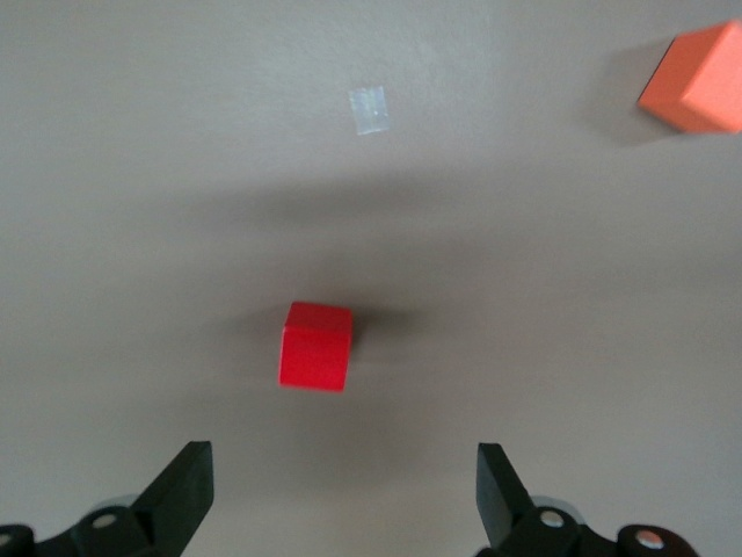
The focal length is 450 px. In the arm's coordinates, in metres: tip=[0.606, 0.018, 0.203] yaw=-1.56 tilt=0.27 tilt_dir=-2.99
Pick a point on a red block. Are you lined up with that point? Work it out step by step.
Red block: at (318, 331)
Going straight down, the gripper lands at: (350, 271)
Error right in the picture ≈ -0.024 m
Error up in the picture ≈ -0.028 m
Picture right, in the arm's axes = (cos(yaw), sin(yaw)) = (cos(-1.56), sin(-1.56)) = (0.011, -1.000)
Picture up, in the arm's axes = (-sin(yaw), cos(yaw)) = (1.000, 0.011)
Move = error right · picture right + error up · picture up = -0.024 · (0.011, -1.000) + (-0.028) · (1.000, 0.011) = (-0.028, 0.024) m
Goal = tip + move = (0.606, 0.018) + (-0.028, 0.024) = (0.578, 0.042) m
Distance to move = √((-0.028)² + 0.024²) = 0.037 m
Lined up (within 0.02 m)? 0.037 ≥ 0.02, so no
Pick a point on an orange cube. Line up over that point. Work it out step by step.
Orange cube: at (693, 89)
Going straight down, the gripper lands at: (350, 271)
Error right in the picture ≈ 0.221 m
Error up in the picture ≈ 0.129 m
Picture right, in the arm's axes = (cos(yaw), sin(yaw)) = (cos(-1.56), sin(-1.56)) = (0.011, -1.000)
Picture up, in the arm's axes = (-sin(yaw), cos(yaw)) = (1.000, 0.011)
Move = error right · picture right + error up · picture up = 0.221 · (0.011, -1.000) + 0.129 · (1.000, 0.011) = (0.131, -0.220) m
Goal = tip + move = (0.606, 0.018) + (0.131, -0.220) = (0.737, -0.202) m
Distance to move = √(0.131² + (-0.220)²) = 0.256 m
Lined up before the move (within 0.02 m)? 0.256 ≥ 0.02, so no
